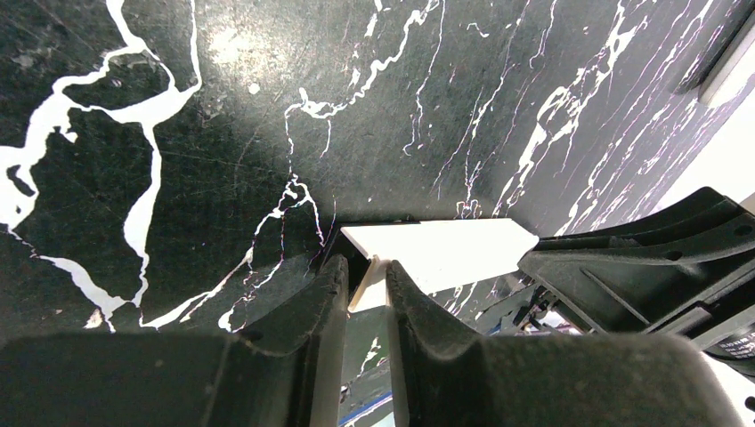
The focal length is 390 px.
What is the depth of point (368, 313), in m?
0.222
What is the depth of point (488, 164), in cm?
19.8
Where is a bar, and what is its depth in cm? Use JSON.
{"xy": [446, 250], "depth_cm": 17.9}
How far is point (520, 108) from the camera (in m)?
0.184
